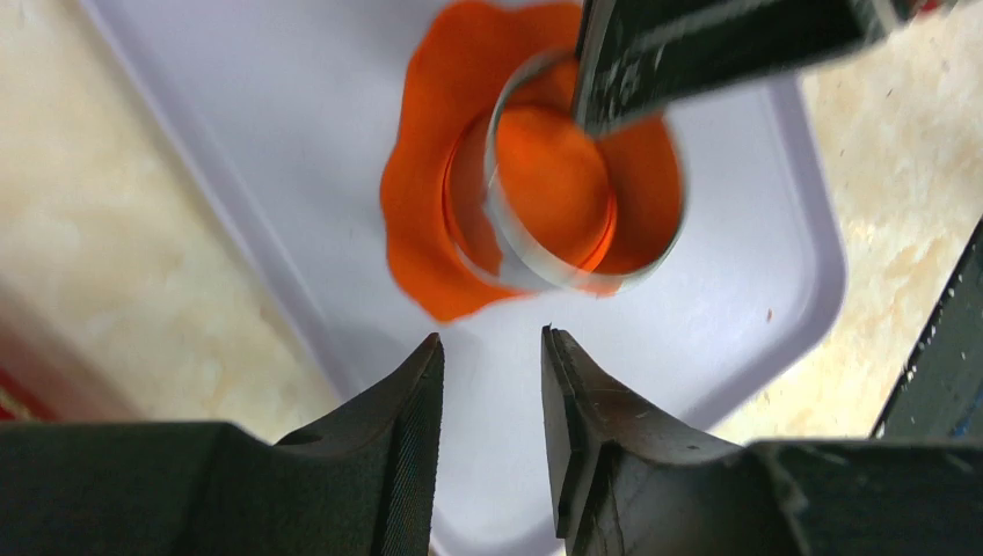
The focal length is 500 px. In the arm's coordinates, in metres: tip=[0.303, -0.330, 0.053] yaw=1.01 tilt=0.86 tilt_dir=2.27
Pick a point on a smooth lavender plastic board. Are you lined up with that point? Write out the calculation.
Smooth lavender plastic board: at (268, 78)
Going straight down, the gripper lands at: (469, 325)
Error right in the picture ~ -0.064 m
Error up in the picture ~ 0.079 m
Picture right, in the arm's axes = (cos(yaw), sin(yaw)) = (cos(1.01), sin(1.01)) = (0.532, 0.847)
Picture up, in the arm's axes = (-sin(yaw), cos(yaw)) = (-0.847, 0.532)
Move = error right * picture right + error up * picture up = -0.064 * (0.532, 0.847) + 0.079 * (-0.847, 0.532) = (-0.101, -0.012) m
New position = tip + move = (0.303, -0.330) + (-0.101, -0.012) = (0.202, -0.342) m
Length of the move = sqrt((-0.101)**2 + (-0.012)**2) = 0.102 m
Lined up (within 0.02 m)? 0.102 >= 0.02, so no
